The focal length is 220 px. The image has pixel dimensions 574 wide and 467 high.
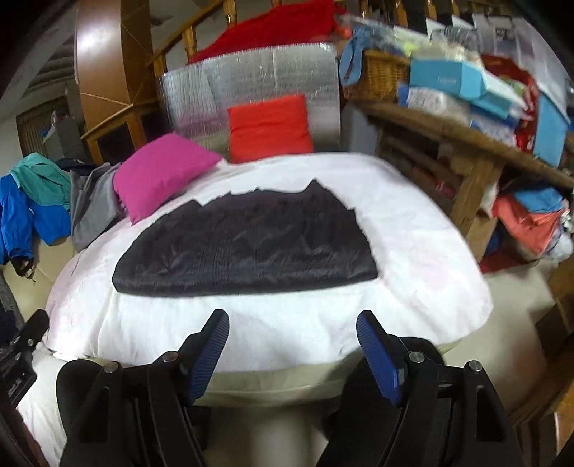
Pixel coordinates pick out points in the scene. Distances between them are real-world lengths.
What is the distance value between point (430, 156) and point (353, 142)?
0.514 meters

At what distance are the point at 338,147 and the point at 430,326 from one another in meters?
1.111

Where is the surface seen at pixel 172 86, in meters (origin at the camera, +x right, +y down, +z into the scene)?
(-0.643, -0.905, 0.813)

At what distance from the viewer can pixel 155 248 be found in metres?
0.392

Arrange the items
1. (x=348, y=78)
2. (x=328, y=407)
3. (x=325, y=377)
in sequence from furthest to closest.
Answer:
(x=348, y=78) → (x=328, y=407) → (x=325, y=377)

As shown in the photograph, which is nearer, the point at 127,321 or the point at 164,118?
the point at 127,321

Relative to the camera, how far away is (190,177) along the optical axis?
0.680 metres

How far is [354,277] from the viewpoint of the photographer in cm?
34.0

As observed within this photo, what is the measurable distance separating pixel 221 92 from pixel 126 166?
0.637 meters

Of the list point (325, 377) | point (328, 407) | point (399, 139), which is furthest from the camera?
point (399, 139)

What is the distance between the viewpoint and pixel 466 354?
0.304 m

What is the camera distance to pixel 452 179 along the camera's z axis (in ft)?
1.967

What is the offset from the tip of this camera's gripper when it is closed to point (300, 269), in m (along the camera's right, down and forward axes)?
(0.014, -0.011, 0.206)

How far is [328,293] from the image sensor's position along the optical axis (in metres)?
0.352

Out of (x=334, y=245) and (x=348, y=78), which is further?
(x=348, y=78)

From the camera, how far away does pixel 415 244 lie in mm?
416

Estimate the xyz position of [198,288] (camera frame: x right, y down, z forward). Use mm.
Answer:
(-150, 58, 338)

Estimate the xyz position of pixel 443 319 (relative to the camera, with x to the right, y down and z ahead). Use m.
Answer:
(0.270, 0.118, 0.307)

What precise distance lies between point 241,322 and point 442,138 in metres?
0.606

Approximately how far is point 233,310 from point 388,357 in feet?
1.006

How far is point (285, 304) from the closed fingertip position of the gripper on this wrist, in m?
0.223

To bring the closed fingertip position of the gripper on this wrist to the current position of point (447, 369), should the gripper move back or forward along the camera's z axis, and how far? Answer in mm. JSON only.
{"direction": "back", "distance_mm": 65}

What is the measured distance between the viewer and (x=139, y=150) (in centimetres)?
66.8

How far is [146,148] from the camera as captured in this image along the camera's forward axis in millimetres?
671

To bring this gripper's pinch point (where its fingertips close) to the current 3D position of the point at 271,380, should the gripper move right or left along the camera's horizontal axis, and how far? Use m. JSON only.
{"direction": "left", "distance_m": 0.031}

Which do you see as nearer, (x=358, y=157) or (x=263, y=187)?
(x=263, y=187)

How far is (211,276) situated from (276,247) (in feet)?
0.371
